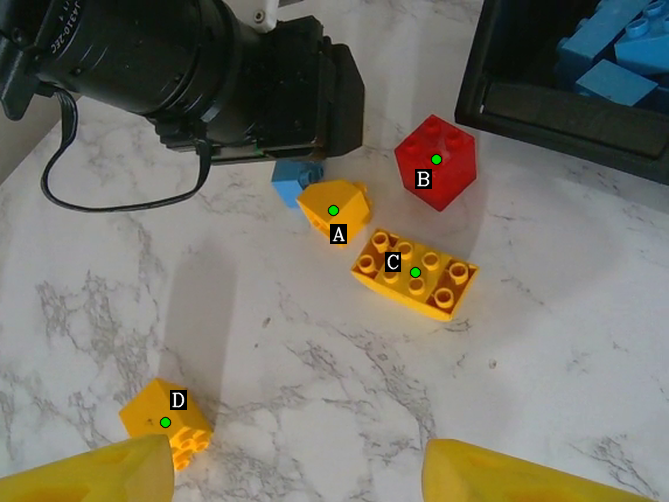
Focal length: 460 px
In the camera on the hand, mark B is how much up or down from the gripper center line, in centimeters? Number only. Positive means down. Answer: -3.0
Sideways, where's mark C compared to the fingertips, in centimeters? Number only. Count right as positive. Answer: 6.3
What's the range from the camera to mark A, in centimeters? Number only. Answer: 27.2
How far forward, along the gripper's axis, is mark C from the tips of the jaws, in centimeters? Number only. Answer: 16.2
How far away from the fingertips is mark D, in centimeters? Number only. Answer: 18.3
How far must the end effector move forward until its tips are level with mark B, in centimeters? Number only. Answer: 18.5
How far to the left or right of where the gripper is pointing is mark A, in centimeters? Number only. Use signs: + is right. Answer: 2.0
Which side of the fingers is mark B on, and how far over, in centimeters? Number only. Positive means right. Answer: 7.4
